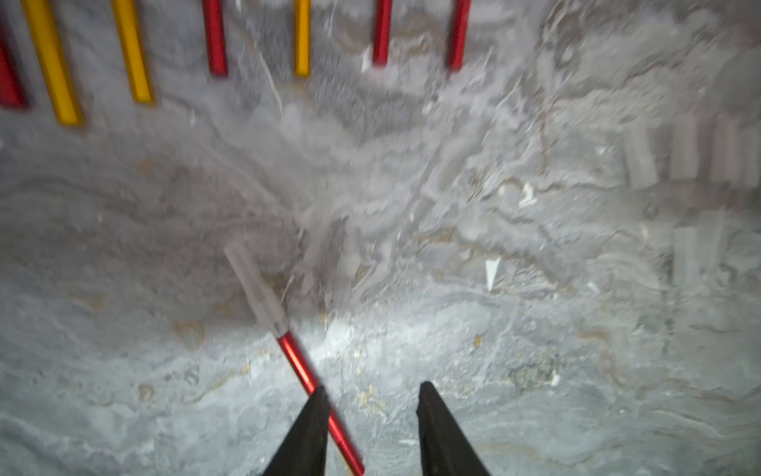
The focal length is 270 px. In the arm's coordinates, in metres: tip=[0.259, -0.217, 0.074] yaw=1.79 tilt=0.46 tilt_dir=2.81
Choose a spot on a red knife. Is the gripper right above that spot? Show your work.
Red knife: at (300, 371)
Where the gripper would land: (349, 332)
Offset right in the image ≈ -0.026 m
Offset up in the image ≈ -0.017 m
Image right, in the arm's axes = (cos(yaw), sin(yaw)) = (cos(1.79), sin(1.79)) = (-0.217, 0.976)
Image up, in the arm's axes = (-sin(yaw), cos(yaw)) = (-0.976, -0.217)
Move = offset right × image right + offset up × image up = -0.026 × (-0.217, 0.976) + (-0.017) × (-0.976, -0.217) = (0.022, -0.022) m
New position = tip + move = (0.259, -0.217) + (0.022, -0.022) = (0.281, -0.239) m
Distance to move = √(0.022² + (-0.022)²) = 0.031 m
Lined up (within 0.02 m)? 0.031 ≥ 0.02, so no
